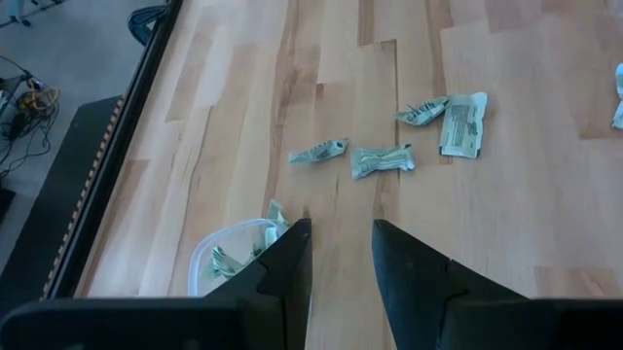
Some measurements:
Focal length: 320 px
Gripper-to-green packet at pixel (461, 129) alignment offset, please.
(A) 113 mm right, 4 mm up (B) 113 mm left, 4 mm up
(A) 113 mm right, 4 mm up
At what distance from the camera does the green packet at pixel (461, 129) appear?
(A) 263 mm (B) 90 mm (C) 154 mm
(A) 263 mm
